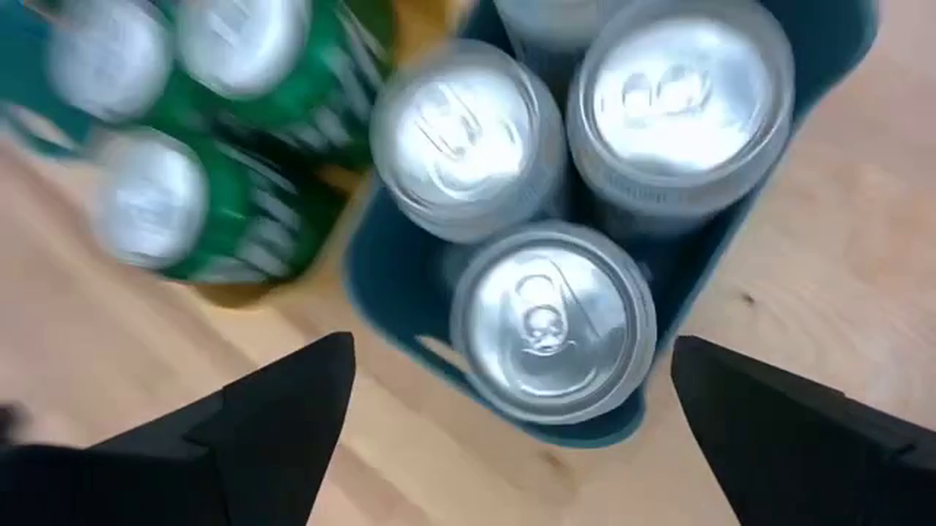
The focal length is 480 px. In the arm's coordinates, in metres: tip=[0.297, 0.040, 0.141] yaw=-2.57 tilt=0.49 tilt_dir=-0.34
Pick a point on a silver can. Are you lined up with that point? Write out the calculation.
Silver can: pixel (555, 322)
Where the gripper would land: (537, 331)
Gap right in the image ≈ 0.006 m
Gap up in the image ≈ 0.003 m
Image right, in the arm's axes = (cos(yaw), sin(yaw)) = (cos(-2.57), sin(-2.57)) = (-0.841, -0.541)
Image up, in the arm's axes = (-sin(yaw), cos(yaw)) = (0.541, -0.841)
Move = gap right · image right + gap up · image up = 0.006 · (-0.841, -0.541) + 0.003 · (0.541, -0.841) = (-0.003, -0.006) m
Goal = tip + move = (0.297, 0.040) + (-0.003, -0.006) = (0.294, 0.034) m
Length of the move = √((-0.003)² + (-0.006)²) = 0.007 m
Lined up (within 0.02 m)? 0.007 < 0.02, so yes
